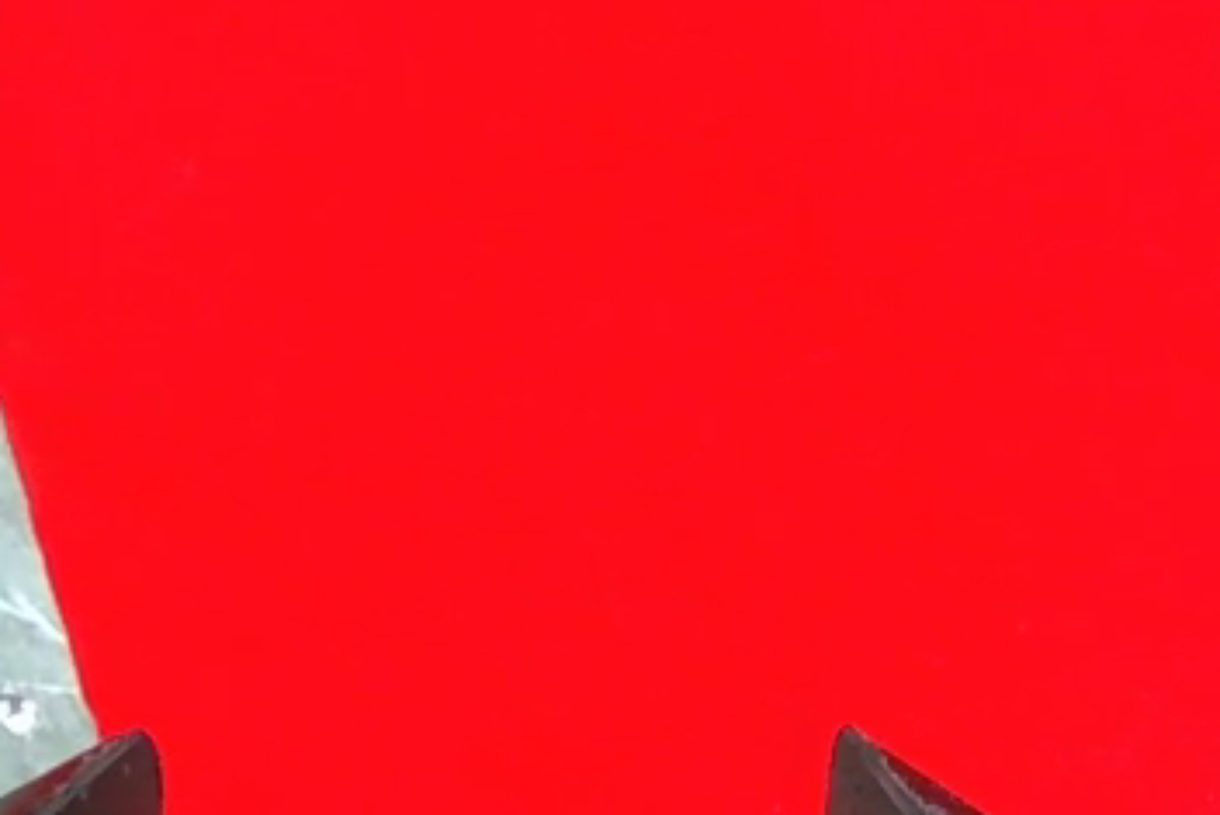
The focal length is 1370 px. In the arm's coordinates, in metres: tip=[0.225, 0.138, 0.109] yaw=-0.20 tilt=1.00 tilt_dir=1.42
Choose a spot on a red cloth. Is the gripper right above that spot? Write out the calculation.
Red cloth: pixel (639, 282)
Spot straight below the gripper: (552, 772)
Offset right in the picture ≈ 0.016 m
Offset up in the picture ≈ 0.091 m
Picture right, in the arm's axes = (cos(yaw), sin(yaw)) = (cos(-0.20), sin(-0.20)) = (0.980, -0.199)
Picture up, in the arm's axes = (-sin(yaw), cos(yaw)) = (0.199, 0.980)
Move = offset right * picture right + offset up * picture up = 0.016 * (0.980, -0.199) + 0.091 * (0.199, 0.980) = (0.034, 0.086) m
Target = tip + move = (0.225, 0.138) + (0.034, 0.086) = (0.259, 0.224) m
Distance to move = sqrt(0.034^2 + 0.086^2) = 0.092 m
Lined up (within 0.02 m)? 0.092 >= 0.02, so no
